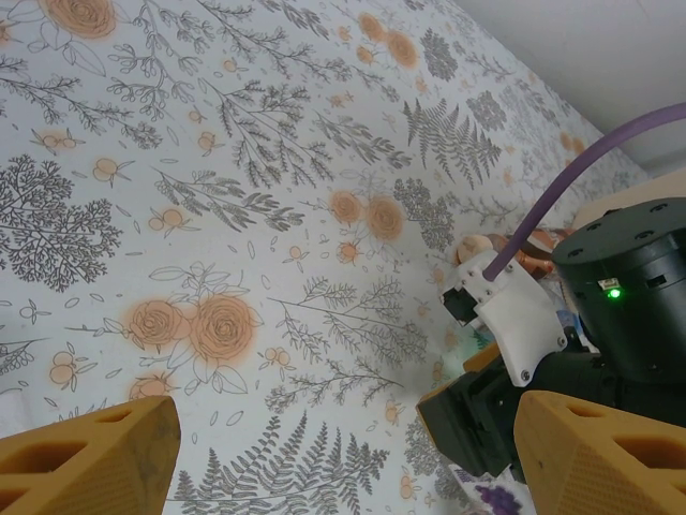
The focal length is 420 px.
- point (421, 58) depth value: 45.4 cm
- depth of point (376, 100): 40.0 cm
- estimated depth of point (184, 441): 24.8 cm
- range point (292, 235) to point (184, 441): 15.4 cm
- point (292, 235) z distance from camera: 31.9 cm
- farther one between point (437, 285) and point (286, 287): point (437, 285)
